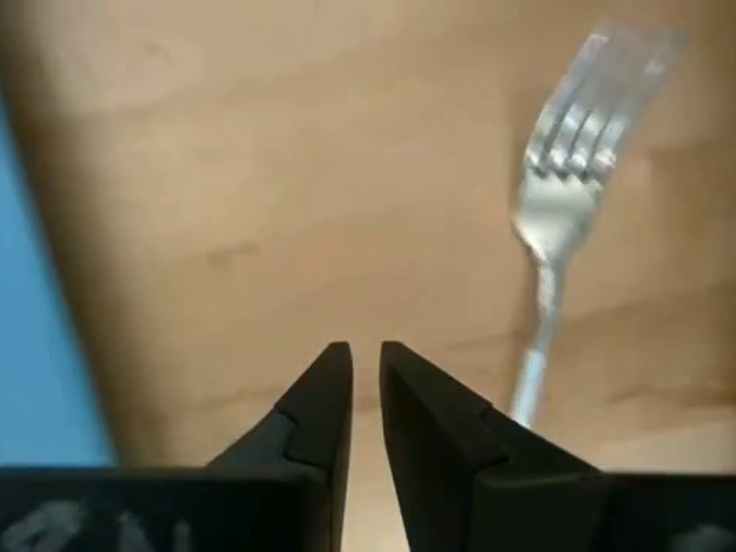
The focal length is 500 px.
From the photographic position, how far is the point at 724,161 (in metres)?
0.15

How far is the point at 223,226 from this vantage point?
0.14 meters

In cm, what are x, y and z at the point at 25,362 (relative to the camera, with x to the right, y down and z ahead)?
(-10.3, 2.6, 13.9)

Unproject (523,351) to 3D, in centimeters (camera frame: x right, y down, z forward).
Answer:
(4.7, 2.3, 15.7)

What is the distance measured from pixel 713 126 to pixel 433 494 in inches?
5.55

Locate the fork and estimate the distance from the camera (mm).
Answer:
[552,230], 151 mm

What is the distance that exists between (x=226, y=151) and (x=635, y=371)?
14.2 cm

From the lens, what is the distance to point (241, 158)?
0.455ft

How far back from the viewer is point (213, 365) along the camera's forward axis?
147 mm

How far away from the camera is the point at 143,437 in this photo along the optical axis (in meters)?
0.15

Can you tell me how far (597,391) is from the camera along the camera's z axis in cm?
16.2

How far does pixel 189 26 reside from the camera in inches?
5.20

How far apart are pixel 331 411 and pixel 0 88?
13.5 cm

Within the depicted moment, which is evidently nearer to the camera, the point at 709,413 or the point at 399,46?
the point at 399,46

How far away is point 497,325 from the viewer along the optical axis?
15.4 cm

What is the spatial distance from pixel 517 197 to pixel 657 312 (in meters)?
0.06
